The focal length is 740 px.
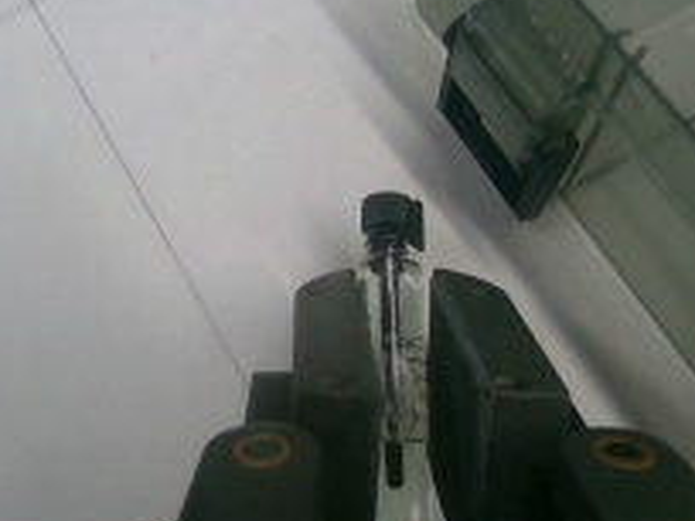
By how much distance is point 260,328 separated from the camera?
127 mm

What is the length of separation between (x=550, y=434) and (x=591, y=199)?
5.7 cm

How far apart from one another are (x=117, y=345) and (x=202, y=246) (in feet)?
0.075

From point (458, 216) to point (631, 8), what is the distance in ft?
0.185

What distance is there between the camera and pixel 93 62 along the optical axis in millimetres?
148

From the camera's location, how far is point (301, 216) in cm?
13.4

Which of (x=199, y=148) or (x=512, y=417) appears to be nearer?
(x=512, y=417)

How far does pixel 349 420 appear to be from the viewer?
0.074 m

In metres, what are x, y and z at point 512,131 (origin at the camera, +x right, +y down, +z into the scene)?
(0.025, -0.019, 0.112)

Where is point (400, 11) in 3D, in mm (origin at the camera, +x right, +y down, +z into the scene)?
(10, -49, 150)

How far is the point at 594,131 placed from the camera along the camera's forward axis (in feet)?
0.341

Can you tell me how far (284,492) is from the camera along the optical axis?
0.063 meters

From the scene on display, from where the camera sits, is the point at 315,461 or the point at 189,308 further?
the point at 189,308

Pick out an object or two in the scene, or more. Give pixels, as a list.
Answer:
- small black-capped glass vial (393, 257)

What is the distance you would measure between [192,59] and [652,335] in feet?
0.326

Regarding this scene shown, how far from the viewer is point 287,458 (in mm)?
68

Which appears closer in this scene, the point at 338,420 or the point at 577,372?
the point at 338,420

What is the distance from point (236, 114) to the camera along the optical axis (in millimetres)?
143
